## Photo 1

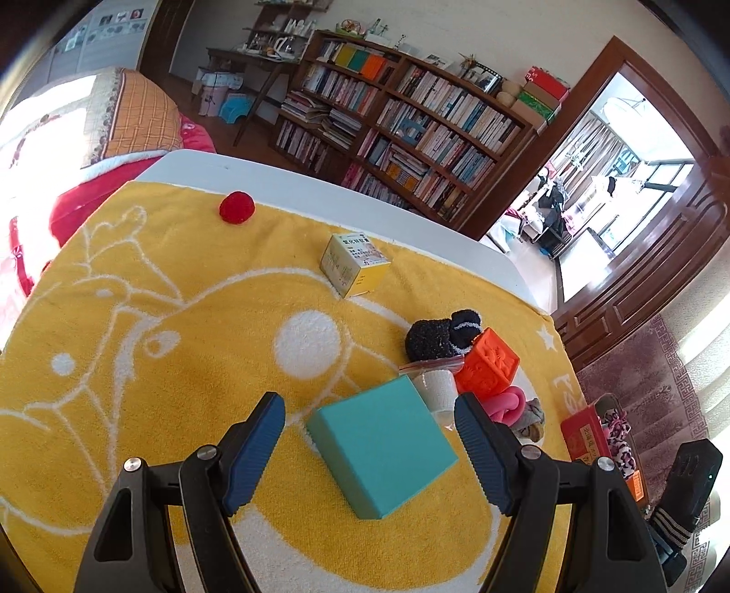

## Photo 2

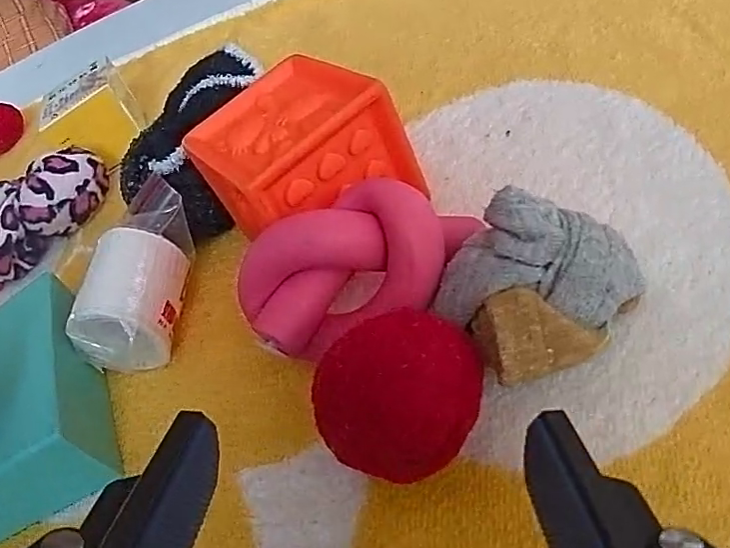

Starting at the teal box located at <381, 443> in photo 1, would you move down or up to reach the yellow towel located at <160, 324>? Up.
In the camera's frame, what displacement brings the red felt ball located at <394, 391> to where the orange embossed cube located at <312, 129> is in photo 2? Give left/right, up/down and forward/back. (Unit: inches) Left: 0.9 in / up: 2.7 in / forward: 1.8 in.
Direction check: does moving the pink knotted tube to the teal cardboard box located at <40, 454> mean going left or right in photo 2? Left.
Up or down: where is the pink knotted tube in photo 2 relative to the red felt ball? Up.
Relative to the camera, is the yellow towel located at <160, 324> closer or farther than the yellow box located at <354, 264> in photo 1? Closer.
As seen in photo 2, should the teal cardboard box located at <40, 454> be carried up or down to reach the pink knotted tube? Up.
